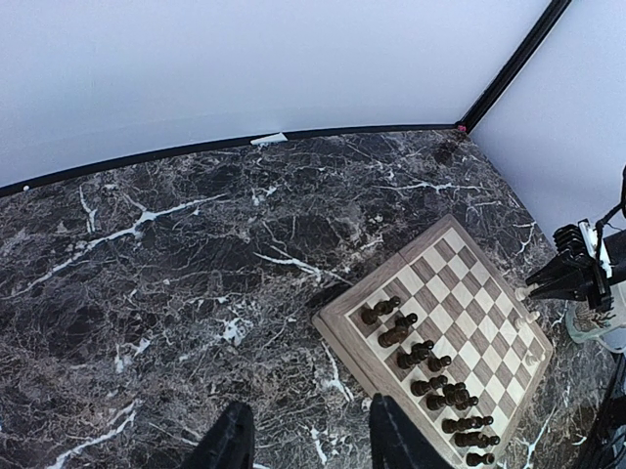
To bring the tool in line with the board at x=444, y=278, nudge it right.
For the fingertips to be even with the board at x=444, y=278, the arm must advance twenty-nine centimetres.
